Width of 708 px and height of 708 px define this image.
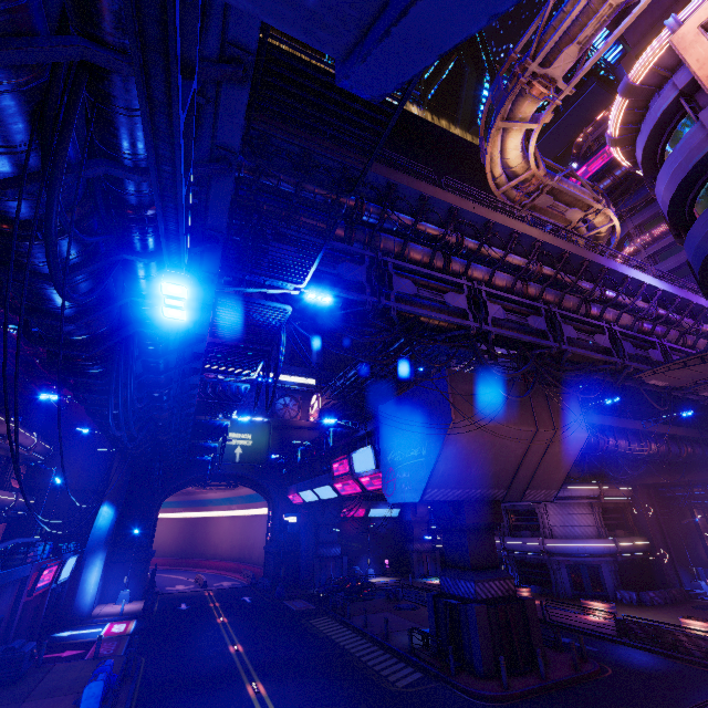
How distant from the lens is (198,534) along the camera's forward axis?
6050cm

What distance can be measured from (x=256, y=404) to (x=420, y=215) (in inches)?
405

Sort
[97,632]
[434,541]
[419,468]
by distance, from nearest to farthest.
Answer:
[419,468]
[97,632]
[434,541]

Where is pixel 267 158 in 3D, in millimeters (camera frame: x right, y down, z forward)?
(-3007, -6761, 12258)

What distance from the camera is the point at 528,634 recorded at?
17641mm

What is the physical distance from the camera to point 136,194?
220 inches

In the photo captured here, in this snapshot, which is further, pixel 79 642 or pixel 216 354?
pixel 79 642

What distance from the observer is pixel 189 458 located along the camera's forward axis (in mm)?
34125

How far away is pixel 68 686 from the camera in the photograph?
15867mm

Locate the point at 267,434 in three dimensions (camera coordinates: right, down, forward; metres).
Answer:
(-10.88, 10.05, 44.34)

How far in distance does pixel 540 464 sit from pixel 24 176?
23.5 m

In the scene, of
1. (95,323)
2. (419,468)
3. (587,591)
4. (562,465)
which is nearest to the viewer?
(95,323)

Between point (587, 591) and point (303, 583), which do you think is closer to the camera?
point (587, 591)

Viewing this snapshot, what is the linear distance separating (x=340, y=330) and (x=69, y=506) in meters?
36.3

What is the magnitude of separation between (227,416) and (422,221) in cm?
1579

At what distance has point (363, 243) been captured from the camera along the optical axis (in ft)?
49.0

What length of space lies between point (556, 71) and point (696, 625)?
3067 centimetres

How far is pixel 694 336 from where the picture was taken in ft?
82.8

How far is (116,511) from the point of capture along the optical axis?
31.9 metres

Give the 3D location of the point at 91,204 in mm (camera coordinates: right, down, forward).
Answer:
(-4157, -2372, 5602)

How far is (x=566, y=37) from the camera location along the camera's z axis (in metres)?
14.7

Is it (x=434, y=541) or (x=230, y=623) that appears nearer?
(x=230, y=623)

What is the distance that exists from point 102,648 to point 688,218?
3758 cm
